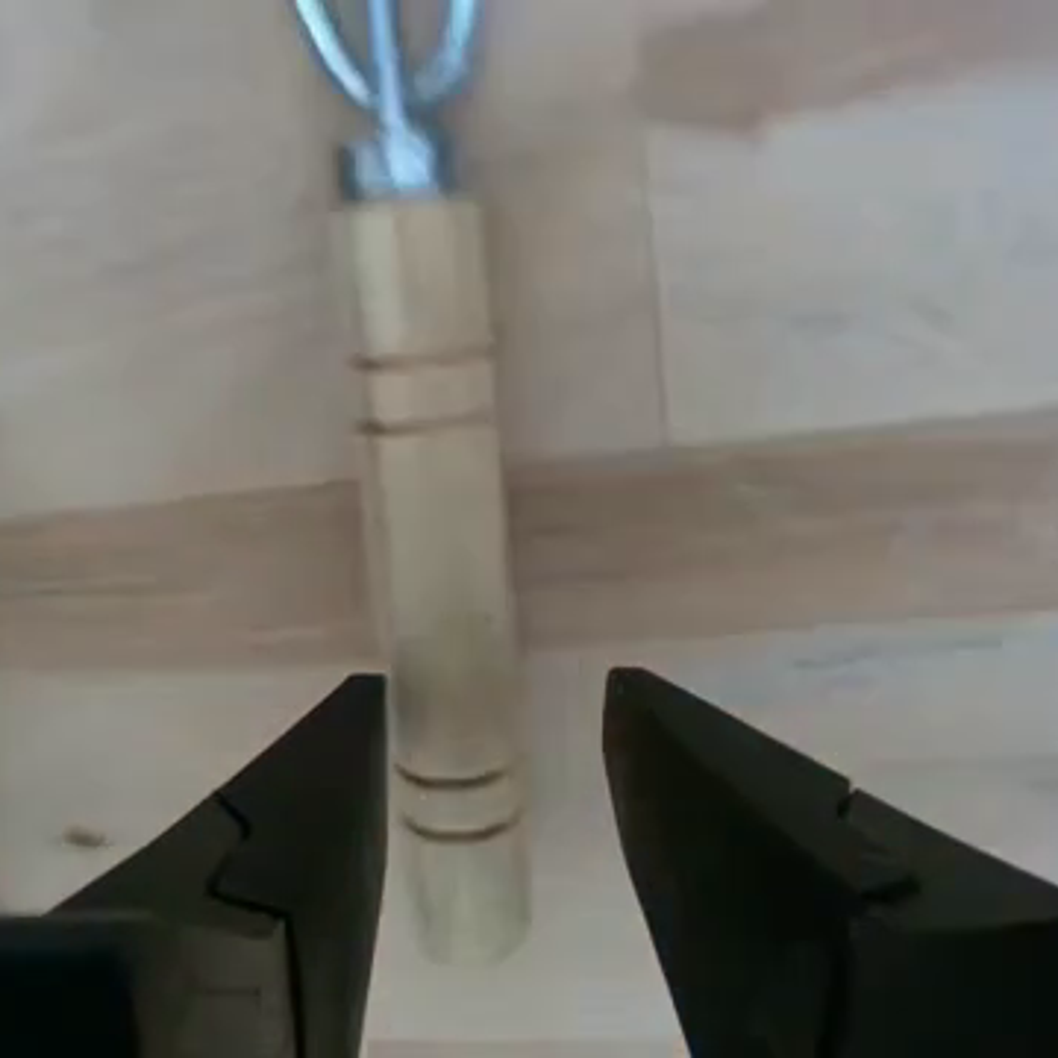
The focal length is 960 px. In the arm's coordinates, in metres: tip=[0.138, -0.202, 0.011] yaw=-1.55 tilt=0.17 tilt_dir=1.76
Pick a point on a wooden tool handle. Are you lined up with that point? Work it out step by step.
Wooden tool handle: pixel (436, 589)
Going straight down, the gripper lands at: (486, 705)
Offset right in the image ~ -0.007 m
Offset up in the image ~ 0.014 m
Image right, in the arm's axes = (cos(yaw), sin(yaw)) = (cos(-1.55), sin(-1.55)) = (0.021, -1.000)
Image up, in the arm's axes = (-sin(yaw), cos(yaw)) = (1.000, 0.021)
Move = offset right * image right + offset up * image up = -0.007 * (0.021, -1.000) + 0.014 * (1.000, 0.021) = (0.014, 0.007) m
Target = tip + move = (0.138, -0.202) + (0.014, 0.007) = (0.152, -0.195) m
Length of the move = sqrt(0.014**2 + 0.007**2) = 0.016 m
Lined up (within 0.02 m)? 0.016 < 0.02, so yes
